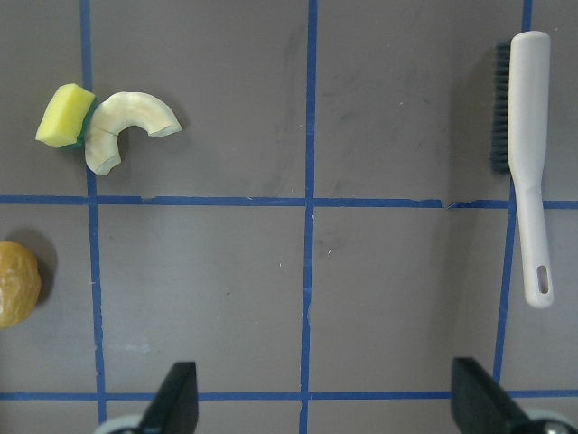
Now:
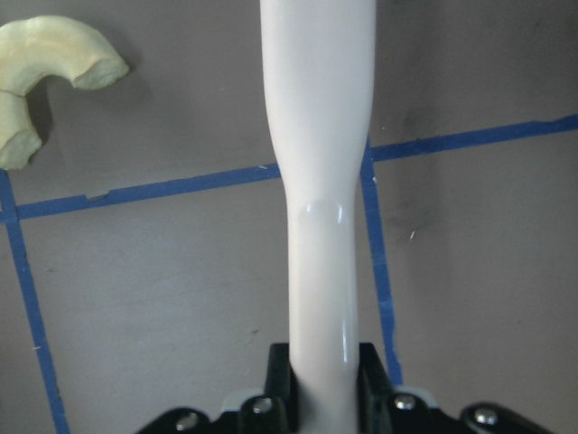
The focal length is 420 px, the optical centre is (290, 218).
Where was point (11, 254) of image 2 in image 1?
[88, 224]
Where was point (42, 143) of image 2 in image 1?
[121, 162]
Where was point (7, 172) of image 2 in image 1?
[96, 175]
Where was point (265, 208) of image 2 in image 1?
[246, 222]
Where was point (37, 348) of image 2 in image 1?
[92, 283]
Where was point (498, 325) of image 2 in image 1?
[371, 312]
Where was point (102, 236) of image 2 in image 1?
[146, 222]
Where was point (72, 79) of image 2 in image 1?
[150, 132]
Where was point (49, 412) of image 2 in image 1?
[92, 324]
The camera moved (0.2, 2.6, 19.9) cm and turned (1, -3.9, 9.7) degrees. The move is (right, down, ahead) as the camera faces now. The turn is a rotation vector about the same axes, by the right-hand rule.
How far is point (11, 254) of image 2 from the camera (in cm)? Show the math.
Same point in image 1: (88, 224)
Lens distortion: small
Corrected for the turn = (88, 224) rotated by (-1, 3.9, -9.7) degrees = (126, 262)
Parallax in x = 126 − 11 = 115 px
Pixels from centre = 126 − 290 = -164 px
Depth = (focal length × move right − pixels from centre × move ahead) / parallax = (420 × 0.2 − (-164) × 19.9) / 115 = (84 − (-3263.6)) / 115 = 3347.6 / 115 = 29.1 cm
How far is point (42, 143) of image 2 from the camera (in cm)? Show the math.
Same point in image 1: (121, 162)
Lens distortion: small
Corrected for the turn = (121, 162) rotated by (-1, 3.9, -9.7) degrees = (147, 197)
Parallax in x = 147 − 42 = 105 px
Pixels from centre = 147 − 290 = -143 px
Depth = (focal length × move right − pixels from centre × move ahead) / parallax = (420 × 0.2 − (-143) × 19.9) / 105 = (84 − (-2845.7)) / 105 = 2929.7 / 105 = 27.9 cm
